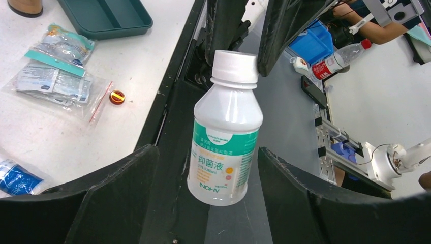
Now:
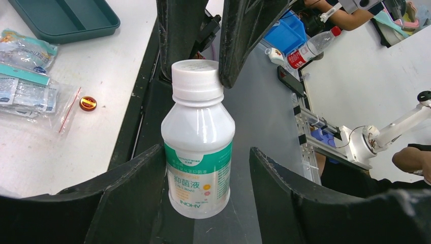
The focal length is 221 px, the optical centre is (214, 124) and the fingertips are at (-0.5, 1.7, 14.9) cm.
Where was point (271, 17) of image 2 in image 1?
[307, 16]
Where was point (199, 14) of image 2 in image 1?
[240, 12]
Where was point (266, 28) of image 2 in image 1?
[302, 26]
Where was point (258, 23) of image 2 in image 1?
[295, 20]
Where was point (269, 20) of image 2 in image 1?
[305, 19]
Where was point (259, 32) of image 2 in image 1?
[296, 29]
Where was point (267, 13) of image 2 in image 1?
[304, 13]
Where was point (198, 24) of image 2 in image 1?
[237, 21]
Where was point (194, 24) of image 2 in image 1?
[234, 20]
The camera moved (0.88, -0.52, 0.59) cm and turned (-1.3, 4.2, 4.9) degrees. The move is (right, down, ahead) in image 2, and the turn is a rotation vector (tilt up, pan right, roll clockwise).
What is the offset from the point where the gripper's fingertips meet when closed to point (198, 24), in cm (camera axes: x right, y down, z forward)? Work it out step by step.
Same point in image 1: (237, 21)
Lens distortion: small
Without the rotation = (237, 21) rotated by (1.3, -4.2, -4.9) degrees = (212, 14)
Parallax in x = 212 - 198 = 14 px
Pixels from centre = 212 - 214 = -2 px
Depth = (focal length * move right - pixels from centre * move ahead) / parallax = (221 * 0.88 - (-2) * 0.59) / 14 = (194.48 - (-1.18)) / 14 = 195.66 / 14 = 14.0 cm
Right of the camera = (x - centre x) * depth / focal length = (198 - 214) * 14.0 / 221 = -1.0 cm
Down from the camera = (y - centre y) * depth / focal length = (24 - 124) * 14.0 / 221 = -6.3 cm
Offset = (right, down, depth) - fingertips = (-1.0, -6.3, 14.0) - (-0.5, 1.7, 14.9) = (-0.5, -8.0, -0.9) cm
Would the fingertips close on that exact spot? no
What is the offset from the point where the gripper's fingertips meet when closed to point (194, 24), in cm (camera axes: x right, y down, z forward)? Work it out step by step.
Same point in image 1: (234, 20)
Lens distortion: small
Without the rotation = (234, 20) rotated by (1.3, -4.2, -4.9) degrees = (209, 13)
Parallax in x = 209 - 194 = 15 px
Pixels from centre = 209 - 214 = -5 px
Depth = (focal length * move right - pixels from centre * move ahead) / parallax = (221 * 0.88 - (-5) * 0.59) / 15 = (194.48 - (-2.95)) / 15 = 197.43 / 15 = 13.2 cm
Right of the camera = (x - centre x) * depth / focal length = (194 - 214) * 13.2 / 221 = -1.2 cm
Down from the camera = (y - centre y) * depth / focal length = (24 - 124) * 13.2 / 221 = -6.0 cm
Offset = (right, down, depth) - fingertips = (-1.2, -6.0, 13.2) - (-0.5, 1.7, 14.9) = (-0.7, -7.7, -1.7) cm
Would the fingertips close on that exact spot? no
